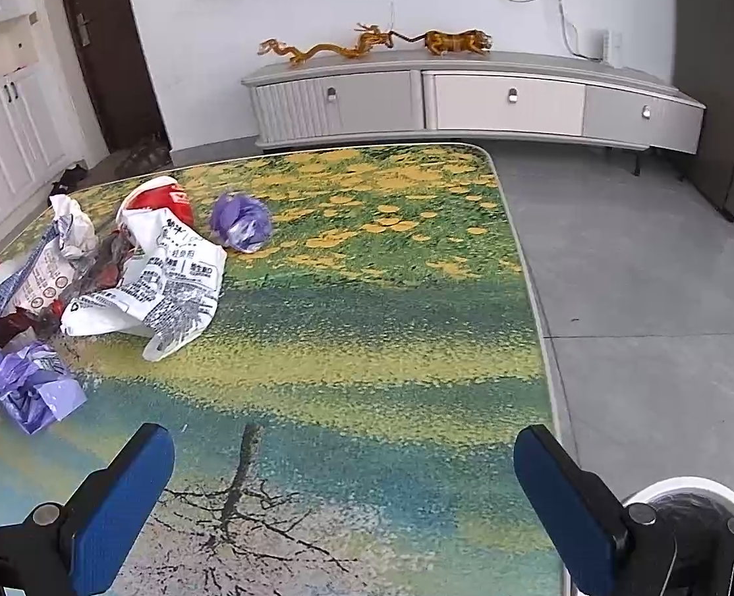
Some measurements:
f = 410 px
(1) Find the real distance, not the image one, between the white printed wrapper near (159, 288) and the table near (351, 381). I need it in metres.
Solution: 0.105 metres.
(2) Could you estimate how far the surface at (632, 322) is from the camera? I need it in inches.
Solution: 30.6 inches.
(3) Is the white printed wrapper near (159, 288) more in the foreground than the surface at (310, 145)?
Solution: Yes.
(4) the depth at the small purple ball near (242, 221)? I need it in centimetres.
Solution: 24.7 centimetres.
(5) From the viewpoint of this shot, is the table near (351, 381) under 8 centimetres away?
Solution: No.
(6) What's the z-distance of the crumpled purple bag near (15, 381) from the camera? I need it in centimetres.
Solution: 13.9 centimetres.
